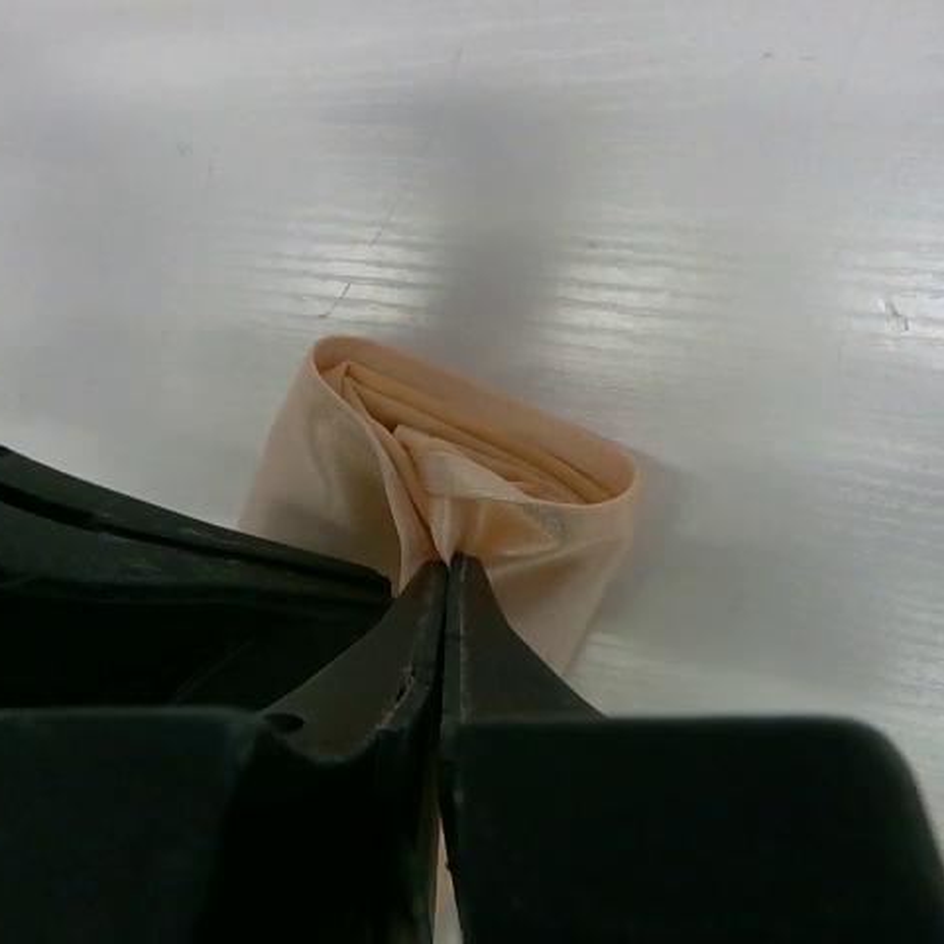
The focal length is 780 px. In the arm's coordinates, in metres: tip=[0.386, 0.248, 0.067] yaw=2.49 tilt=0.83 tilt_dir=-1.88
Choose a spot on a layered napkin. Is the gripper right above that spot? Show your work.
Layered napkin: at (400, 467)
Going straight down, the gripper lands at: (514, 542)
Offset right in the image ~ -0.014 m
Offset up in the image ~ 0.021 m
Image right, in the arm's axes = (cos(yaw), sin(yaw)) = (cos(2.49), sin(2.49)) = (-0.795, 0.606)
Image up, in the arm's axes = (-sin(yaw), cos(yaw)) = (-0.606, -0.795)
Move = offset right * image right + offset up * image up = -0.014 * (-0.795, 0.606) + 0.021 * (-0.606, -0.795) = (-0.002, -0.025) m
New position = tip + move = (0.386, 0.248) + (-0.002, -0.025) = (0.384, 0.223) m
Length of the move = sqrt((-0.002)**2 + (-0.025)**2) = 0.025 m
Lined up (within 0.02 m)? 0.025 >= 0.02, so no
